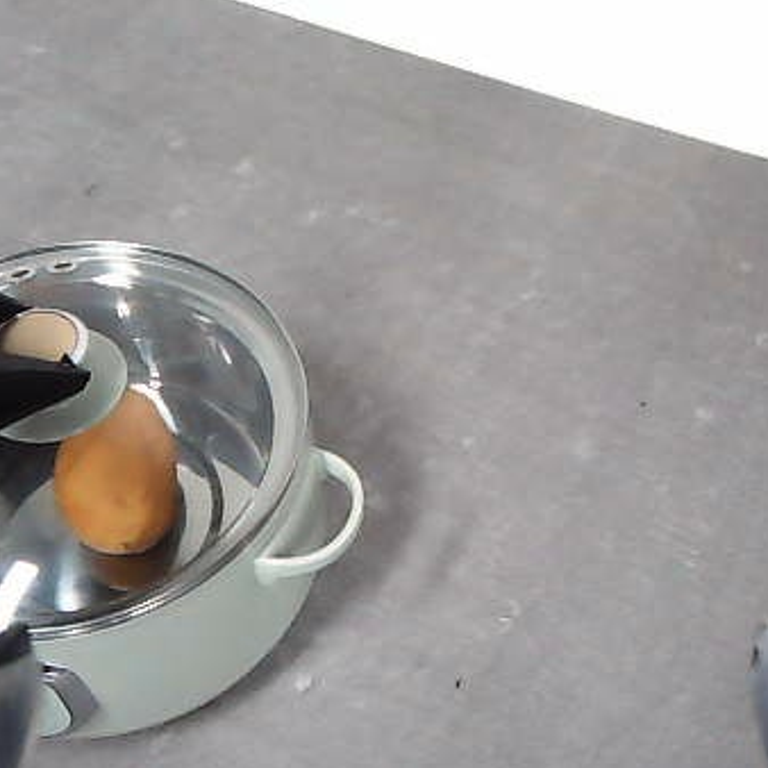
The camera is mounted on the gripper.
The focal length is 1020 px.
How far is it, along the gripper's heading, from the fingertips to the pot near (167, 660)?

30 cm

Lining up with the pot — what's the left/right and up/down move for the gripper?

11 cm left / 19 cm down

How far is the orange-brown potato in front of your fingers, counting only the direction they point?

37 cm

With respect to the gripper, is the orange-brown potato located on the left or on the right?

left

